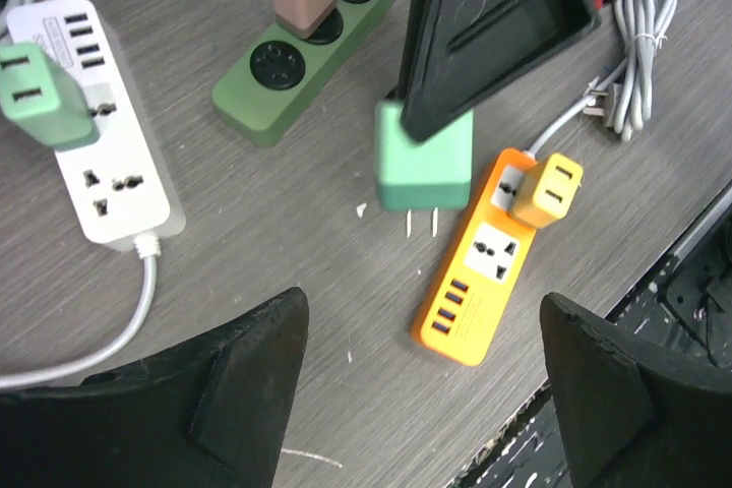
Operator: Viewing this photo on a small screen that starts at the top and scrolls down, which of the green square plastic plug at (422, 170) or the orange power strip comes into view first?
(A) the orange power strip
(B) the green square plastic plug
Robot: (B)
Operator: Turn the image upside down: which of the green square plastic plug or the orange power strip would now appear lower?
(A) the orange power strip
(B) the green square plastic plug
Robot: (B)
